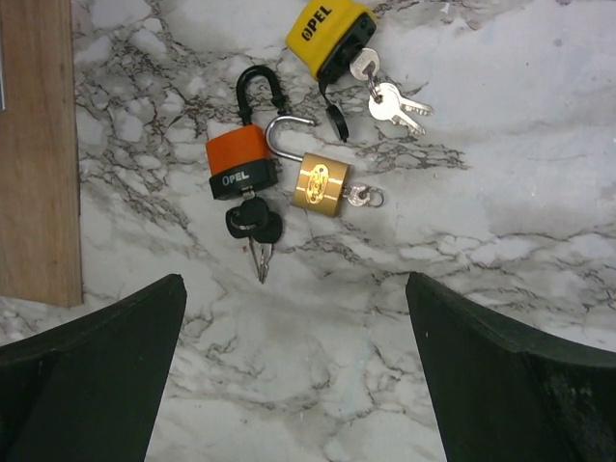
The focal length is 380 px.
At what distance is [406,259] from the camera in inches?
9.78

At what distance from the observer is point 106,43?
30.8 cm

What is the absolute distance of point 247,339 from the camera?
0.29 meters

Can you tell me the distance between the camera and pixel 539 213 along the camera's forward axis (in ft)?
0.72

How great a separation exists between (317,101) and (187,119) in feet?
0.34

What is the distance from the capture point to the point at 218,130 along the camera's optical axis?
11.13 inches

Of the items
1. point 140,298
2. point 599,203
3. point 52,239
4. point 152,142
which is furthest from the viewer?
point 52,239

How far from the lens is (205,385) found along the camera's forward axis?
310 millimetres

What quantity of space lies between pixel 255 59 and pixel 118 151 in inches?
5.55

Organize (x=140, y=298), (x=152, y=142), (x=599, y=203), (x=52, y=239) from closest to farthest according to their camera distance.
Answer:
(x=140, y=298)
(x=599, y=203)
(x=152, y=142)
(x=52, y=239)

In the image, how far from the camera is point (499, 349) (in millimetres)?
77

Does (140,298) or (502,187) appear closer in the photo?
(140,298)

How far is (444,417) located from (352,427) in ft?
0.61

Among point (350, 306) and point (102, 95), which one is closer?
point (350, 306)

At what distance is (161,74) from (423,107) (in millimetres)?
200

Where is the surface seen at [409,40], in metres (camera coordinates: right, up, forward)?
(0.063, 0.118, 0.234)

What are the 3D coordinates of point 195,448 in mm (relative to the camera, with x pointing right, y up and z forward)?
(-96, -186, 320)

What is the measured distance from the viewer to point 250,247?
0.28 m

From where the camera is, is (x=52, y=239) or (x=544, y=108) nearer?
(x=544, y=108)

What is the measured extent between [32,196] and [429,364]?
1.184 ft

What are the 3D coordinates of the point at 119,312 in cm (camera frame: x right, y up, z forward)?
(-5.1, -2.2, 10.3)

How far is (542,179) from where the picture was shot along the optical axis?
21.9 centimetres

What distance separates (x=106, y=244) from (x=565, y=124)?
349 mm
